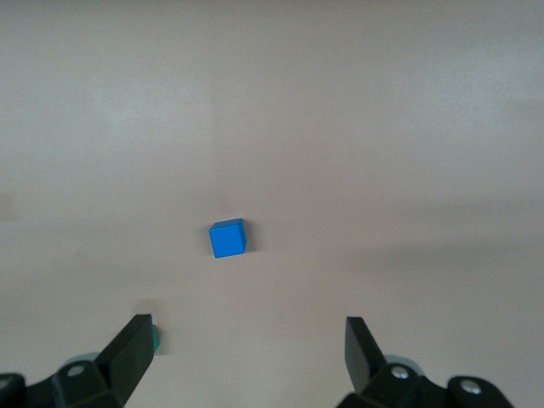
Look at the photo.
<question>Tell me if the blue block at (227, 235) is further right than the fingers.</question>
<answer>No.</answer>
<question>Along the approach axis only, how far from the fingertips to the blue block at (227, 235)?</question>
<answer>~36.1 centimetres.</answer>
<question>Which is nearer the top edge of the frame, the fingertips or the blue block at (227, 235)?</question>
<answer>The blue block at (227, 235).</answer>
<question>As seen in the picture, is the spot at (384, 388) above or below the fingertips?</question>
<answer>Below.</answer>
